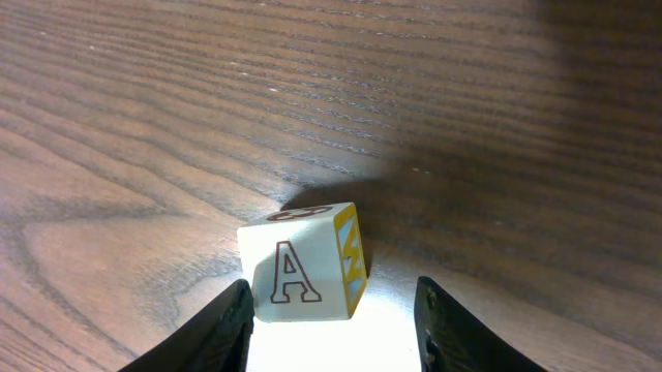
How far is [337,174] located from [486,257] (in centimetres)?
5.6

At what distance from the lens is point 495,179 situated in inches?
4.15

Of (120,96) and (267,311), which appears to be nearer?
(267,311)

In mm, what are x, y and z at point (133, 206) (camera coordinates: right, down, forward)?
(-86, 10, 147)

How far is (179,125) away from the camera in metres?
0.137

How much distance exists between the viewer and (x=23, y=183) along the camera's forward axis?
166mm

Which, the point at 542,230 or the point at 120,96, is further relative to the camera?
the point at 120,96

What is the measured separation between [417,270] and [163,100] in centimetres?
12.0

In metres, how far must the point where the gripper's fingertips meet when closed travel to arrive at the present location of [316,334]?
0.039

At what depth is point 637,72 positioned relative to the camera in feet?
0.306

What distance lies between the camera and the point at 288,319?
0.319 feet

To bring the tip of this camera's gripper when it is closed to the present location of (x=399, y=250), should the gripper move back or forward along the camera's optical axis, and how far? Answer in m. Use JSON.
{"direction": "forward", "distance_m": 0.021}

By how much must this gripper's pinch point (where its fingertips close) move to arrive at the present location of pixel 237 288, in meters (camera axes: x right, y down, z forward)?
(-0.024, -0.007, -0.005)

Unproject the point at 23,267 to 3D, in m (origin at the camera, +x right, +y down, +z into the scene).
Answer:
(-0.156, 0.042, 0.170)

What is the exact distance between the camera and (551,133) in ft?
0.329

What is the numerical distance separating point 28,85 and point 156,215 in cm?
9.5

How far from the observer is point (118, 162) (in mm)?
148

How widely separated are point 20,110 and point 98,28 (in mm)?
62

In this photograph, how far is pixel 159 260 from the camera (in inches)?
5.72

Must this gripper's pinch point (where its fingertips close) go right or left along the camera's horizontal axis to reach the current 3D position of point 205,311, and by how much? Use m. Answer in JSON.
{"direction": "left", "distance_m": 0.027}

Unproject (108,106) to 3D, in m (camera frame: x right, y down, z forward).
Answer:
(-0.097, -0.034, 0.147)

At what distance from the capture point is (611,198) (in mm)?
97

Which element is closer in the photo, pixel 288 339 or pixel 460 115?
pixel 460 115

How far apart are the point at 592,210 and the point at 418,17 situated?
0.262 feet
